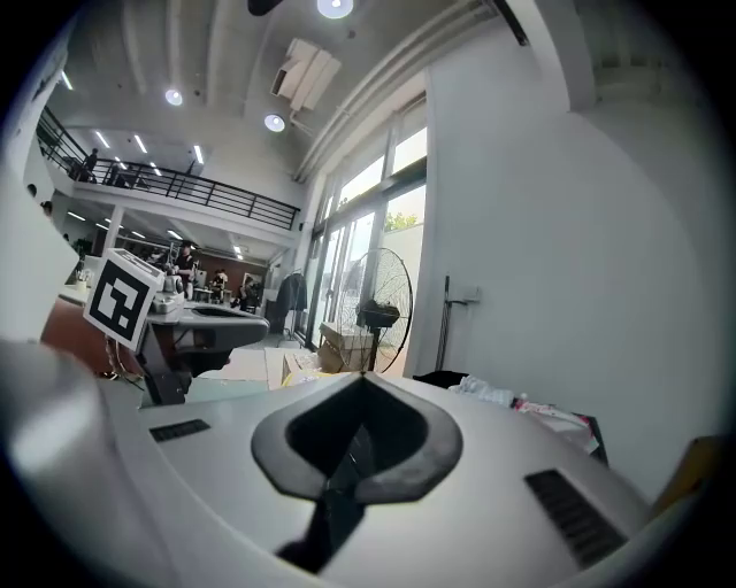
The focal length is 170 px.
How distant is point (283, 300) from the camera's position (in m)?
3.633

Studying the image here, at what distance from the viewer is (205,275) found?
15.822ft

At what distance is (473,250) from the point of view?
2.965 feet

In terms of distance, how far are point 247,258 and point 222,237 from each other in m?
1.194

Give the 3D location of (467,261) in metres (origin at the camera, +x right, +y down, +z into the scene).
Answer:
(0.603, -0.154, 0.925)

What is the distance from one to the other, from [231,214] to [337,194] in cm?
340.4

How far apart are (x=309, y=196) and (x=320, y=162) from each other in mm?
1141

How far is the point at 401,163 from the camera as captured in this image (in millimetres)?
2195

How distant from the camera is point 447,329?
944 mm

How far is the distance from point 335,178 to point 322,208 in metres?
0.923

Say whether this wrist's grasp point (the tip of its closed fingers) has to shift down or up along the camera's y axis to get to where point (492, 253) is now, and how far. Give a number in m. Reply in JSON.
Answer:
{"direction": "up", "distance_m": 0.239}

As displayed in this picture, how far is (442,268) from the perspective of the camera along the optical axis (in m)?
1.055

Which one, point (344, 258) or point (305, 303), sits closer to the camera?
point (344, 258)

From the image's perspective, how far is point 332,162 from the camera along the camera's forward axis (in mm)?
4349

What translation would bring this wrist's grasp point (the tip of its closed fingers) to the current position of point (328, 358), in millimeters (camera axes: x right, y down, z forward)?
(-346, 648, 1507)

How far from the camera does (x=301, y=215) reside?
5131 millimetres

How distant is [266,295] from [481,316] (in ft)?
18.657

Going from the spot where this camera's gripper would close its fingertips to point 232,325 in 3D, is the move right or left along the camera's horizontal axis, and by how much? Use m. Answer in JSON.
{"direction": "left", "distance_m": 0.123}

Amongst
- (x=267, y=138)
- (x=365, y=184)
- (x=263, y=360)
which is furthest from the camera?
(x=267, y=138)

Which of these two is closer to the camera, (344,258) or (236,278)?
(344,258)

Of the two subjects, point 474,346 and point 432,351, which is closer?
point 474,346

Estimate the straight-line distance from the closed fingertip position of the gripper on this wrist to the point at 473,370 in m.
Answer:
0.970

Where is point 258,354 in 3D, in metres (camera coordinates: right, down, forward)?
(-1.811, 1.143, 2.594)

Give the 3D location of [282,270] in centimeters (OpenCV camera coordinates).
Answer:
(-273.7, -57.1, 547.6)

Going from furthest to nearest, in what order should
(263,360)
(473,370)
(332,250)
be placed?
(332,250)
(263,360)
(473,370)

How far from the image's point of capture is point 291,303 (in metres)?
3.560

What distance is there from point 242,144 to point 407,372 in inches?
293.03
